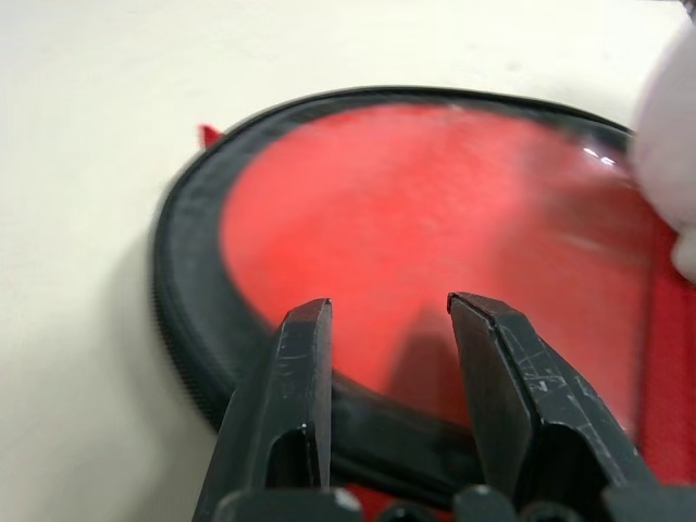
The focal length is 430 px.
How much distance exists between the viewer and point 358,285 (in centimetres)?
11.9

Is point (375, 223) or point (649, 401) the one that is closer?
point (649, 401)

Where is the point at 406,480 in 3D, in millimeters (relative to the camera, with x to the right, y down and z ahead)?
(11, 41, 80)

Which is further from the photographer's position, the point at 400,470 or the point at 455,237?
the point at 455,237

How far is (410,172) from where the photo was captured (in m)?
0.155

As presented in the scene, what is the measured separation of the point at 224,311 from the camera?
0.345ft

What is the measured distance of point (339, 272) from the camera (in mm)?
121

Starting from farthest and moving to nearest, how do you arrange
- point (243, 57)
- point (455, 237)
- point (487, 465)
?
point (243, 57)
point (455, 237)
point (487, 465)

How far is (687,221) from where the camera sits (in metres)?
0.124

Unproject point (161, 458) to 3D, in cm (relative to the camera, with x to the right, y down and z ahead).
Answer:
(-4.3, 4.5, 9.8)

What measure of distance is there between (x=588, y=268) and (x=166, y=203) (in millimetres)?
129

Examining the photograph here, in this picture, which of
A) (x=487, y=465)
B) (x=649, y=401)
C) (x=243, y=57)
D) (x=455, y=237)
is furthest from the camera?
(x=243, y=57)

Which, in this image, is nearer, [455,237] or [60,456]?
[60,456]

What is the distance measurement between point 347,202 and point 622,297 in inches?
3.41

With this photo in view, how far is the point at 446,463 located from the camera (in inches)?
3.22

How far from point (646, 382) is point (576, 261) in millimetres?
40

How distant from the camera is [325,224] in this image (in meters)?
0.134

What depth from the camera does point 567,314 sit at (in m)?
0.117

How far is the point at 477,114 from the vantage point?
186mm

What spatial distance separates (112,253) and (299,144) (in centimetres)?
7.5

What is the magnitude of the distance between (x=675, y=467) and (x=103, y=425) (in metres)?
0.128

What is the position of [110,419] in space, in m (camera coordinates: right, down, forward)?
(-0.058, 0.038, 0.104)
